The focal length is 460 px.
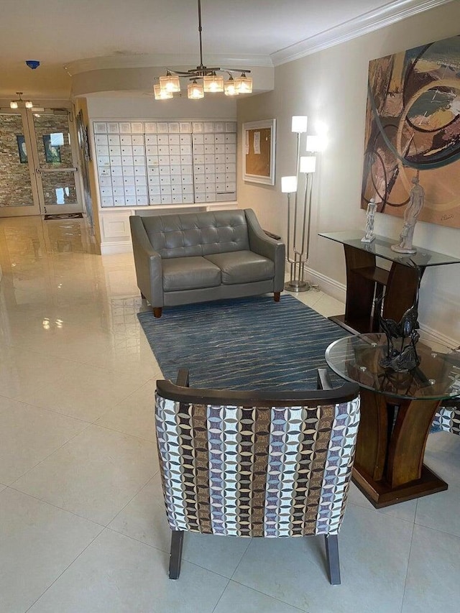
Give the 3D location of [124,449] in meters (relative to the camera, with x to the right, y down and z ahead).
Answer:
(-0.56, 0.76, 2.44)

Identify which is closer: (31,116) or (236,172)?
(236,172)

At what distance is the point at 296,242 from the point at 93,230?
442cm

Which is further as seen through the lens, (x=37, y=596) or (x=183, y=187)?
(x=183, y=187)

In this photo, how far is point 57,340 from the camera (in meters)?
3.81

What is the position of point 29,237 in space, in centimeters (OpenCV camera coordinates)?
(-359, -123, 818)

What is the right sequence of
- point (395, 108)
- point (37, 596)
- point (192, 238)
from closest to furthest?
point (37, 596), point (395, 108), point (192, 238)

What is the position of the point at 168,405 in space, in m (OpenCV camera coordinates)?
(-0.19, 0.30, 1.38)

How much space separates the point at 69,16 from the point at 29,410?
10.1 feet

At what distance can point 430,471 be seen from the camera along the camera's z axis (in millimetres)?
2225

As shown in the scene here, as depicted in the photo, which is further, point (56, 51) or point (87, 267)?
point (87, 267)

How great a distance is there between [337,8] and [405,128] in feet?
3.55

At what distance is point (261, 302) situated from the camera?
4688 mm

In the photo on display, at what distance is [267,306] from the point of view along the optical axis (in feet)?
15.0

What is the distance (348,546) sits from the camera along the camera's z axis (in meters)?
1.85

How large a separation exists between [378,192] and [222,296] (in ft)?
5.60

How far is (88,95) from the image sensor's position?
19.6 feet

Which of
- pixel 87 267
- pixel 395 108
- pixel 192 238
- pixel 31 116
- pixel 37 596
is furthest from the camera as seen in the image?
pixel 31 116

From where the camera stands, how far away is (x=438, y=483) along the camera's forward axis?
2.14 meters

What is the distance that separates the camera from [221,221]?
505cm

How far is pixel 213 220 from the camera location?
502cm

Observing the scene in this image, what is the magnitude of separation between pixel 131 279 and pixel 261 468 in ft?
14.5

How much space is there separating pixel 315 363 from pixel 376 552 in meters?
1.62
